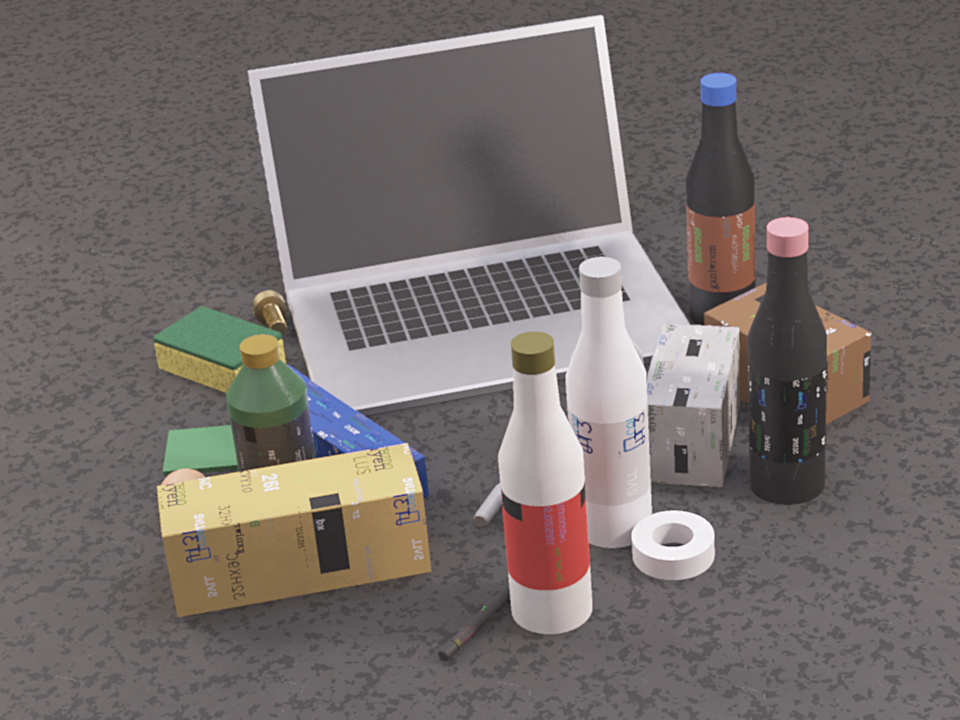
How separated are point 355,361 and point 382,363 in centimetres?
2.5

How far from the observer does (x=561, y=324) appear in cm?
185.3

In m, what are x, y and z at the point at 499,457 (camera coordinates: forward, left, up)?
(1.449, -0.014, -0.069)

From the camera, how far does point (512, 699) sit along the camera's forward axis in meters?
1.439

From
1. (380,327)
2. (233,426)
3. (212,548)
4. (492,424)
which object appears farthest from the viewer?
(380,327)

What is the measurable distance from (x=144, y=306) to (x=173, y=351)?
14.5 centimetres

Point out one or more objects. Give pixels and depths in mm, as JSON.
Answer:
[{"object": "box", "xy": [692, 404], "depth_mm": 1605}, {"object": "laptop", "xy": [449, 209], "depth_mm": 1960}]

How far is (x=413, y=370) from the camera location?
5.919 ft

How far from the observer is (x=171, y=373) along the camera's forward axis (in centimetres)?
185.5

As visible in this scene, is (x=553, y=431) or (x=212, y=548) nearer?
(x=553, y=431)

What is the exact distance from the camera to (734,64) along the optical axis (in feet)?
7.696

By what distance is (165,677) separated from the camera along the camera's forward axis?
1489mm

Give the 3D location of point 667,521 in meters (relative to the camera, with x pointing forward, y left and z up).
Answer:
(1.573, -0.144, -0.124)

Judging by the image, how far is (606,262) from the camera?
1492mm

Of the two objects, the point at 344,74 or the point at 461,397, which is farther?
the point at 344,74

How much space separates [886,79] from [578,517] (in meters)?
1.000

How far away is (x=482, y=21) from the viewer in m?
2.515

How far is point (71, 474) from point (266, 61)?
2.844 ft
